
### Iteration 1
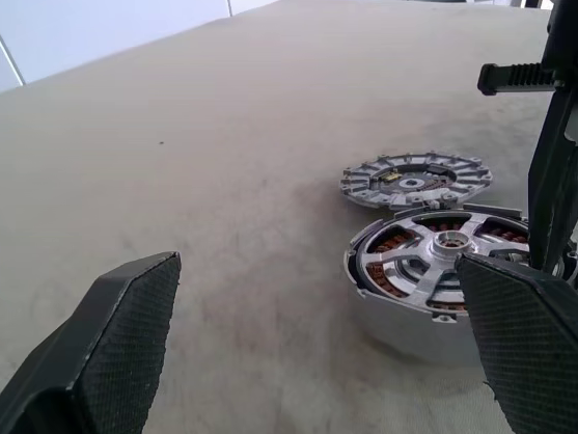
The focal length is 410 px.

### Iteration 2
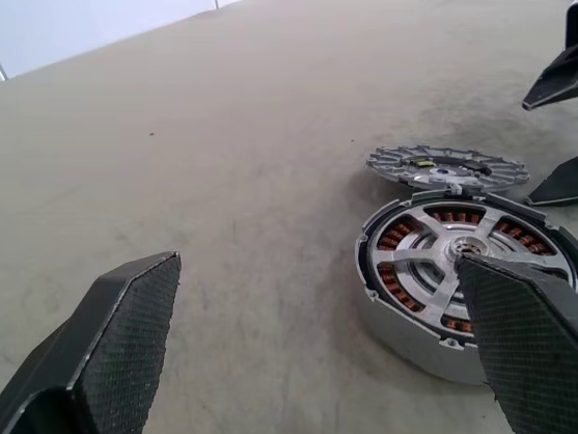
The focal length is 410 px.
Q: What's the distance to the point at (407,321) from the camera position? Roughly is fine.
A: 15 centimetres
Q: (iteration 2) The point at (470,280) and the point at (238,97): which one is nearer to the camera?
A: the point at (470,280)
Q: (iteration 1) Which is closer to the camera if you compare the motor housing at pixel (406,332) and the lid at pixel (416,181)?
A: the motor housing
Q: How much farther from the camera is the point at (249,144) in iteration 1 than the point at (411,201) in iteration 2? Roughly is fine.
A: 14 centimetres
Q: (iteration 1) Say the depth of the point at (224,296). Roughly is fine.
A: 20 centimetres
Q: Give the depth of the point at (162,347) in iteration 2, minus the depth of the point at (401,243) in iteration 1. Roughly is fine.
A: -10 centimetres
